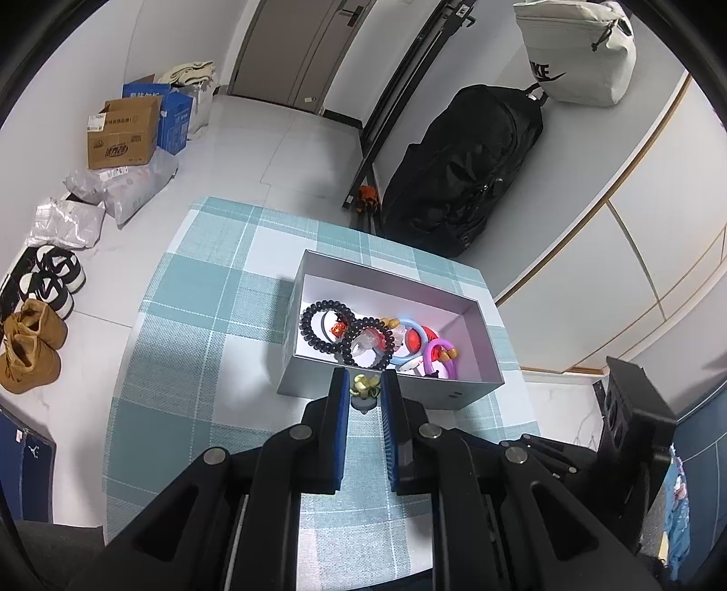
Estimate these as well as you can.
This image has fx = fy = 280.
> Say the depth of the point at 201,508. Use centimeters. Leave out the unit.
4.4
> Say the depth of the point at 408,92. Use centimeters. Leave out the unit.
73.7
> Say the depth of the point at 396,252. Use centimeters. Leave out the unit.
37.6
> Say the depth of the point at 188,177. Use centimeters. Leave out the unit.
88.6
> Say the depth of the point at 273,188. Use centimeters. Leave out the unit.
106.1
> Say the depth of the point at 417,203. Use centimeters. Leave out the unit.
53.7
